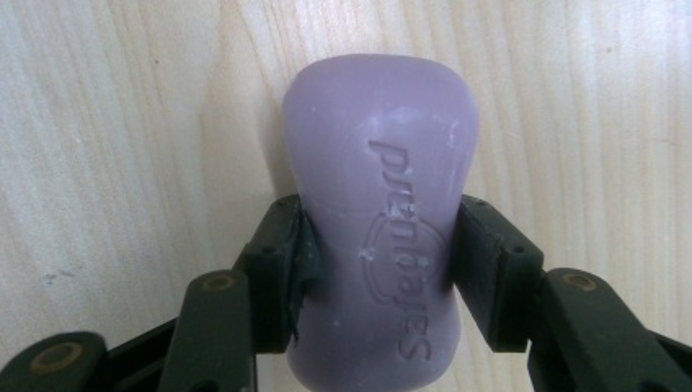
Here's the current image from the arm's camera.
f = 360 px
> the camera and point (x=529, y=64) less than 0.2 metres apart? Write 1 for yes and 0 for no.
1
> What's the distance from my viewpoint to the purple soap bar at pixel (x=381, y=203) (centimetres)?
7.5 centimetres
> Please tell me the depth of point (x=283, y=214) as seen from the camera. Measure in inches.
3.3 inches
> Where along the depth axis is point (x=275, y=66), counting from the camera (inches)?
4.1 inches
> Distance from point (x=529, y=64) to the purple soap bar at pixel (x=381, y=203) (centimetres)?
8.9 centimetres
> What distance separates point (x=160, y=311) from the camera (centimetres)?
10.9 centimetres
